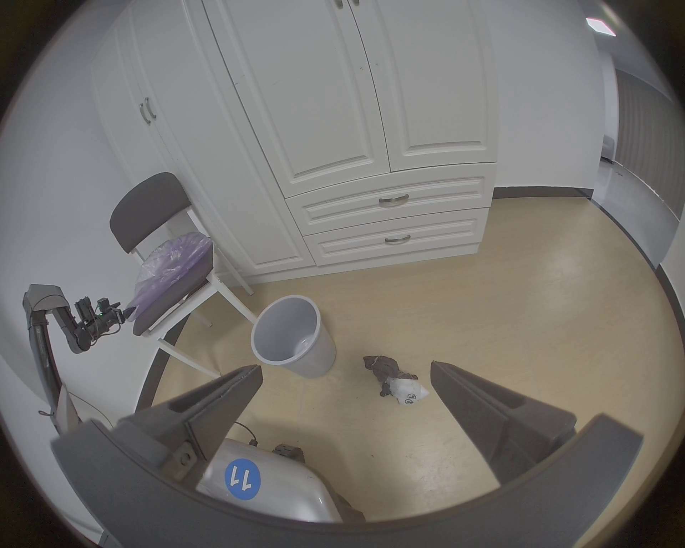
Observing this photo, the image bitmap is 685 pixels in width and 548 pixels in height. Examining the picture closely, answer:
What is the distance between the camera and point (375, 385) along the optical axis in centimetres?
54.4

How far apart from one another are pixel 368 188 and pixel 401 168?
5.18 inches

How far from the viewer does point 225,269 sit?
3.224 ft

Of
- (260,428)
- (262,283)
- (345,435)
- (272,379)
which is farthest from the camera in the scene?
(262,283)

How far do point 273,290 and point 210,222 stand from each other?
48.4 cm

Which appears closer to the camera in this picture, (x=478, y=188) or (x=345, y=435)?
(x=345, y=435)

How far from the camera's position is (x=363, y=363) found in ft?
1.994

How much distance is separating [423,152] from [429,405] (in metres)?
0.791

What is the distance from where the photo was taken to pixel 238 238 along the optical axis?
0.818 m

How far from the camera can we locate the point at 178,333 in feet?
3.115

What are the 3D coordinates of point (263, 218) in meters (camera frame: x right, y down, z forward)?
(-0.334, -0.239, 0.730)

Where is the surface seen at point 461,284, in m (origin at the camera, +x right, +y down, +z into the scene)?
(0.510, 0.042, 0.705)

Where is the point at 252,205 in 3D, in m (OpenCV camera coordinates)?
(-0.367, -0.283, 0.684)

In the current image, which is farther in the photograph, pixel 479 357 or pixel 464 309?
pixel 464 309

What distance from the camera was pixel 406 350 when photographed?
1.955ft

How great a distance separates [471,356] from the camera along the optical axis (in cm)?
50.8

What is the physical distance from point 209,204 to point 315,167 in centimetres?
50.9

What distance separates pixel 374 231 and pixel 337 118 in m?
0.435

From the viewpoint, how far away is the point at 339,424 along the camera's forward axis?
484mm

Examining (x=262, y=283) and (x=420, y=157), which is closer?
(x=420, y=157)

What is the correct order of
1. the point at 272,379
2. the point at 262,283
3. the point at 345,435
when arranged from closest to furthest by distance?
the point at 345,435, the point at 272,379, the point at 262,283

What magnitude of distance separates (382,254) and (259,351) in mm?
634

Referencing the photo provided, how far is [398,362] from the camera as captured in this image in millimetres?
575
